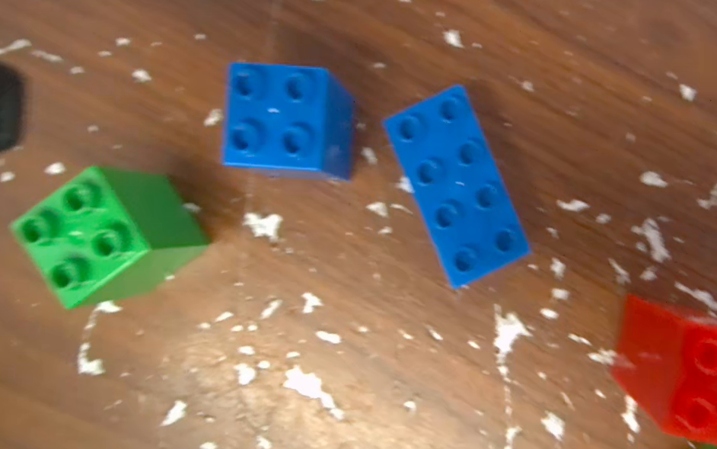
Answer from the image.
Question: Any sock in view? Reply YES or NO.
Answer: NO

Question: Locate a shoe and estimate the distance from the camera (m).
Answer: This photo doesn't show any shoe.

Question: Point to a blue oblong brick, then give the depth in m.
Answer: (455, 185), 0.18 m

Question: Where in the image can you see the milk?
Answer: I can't spot any milk.

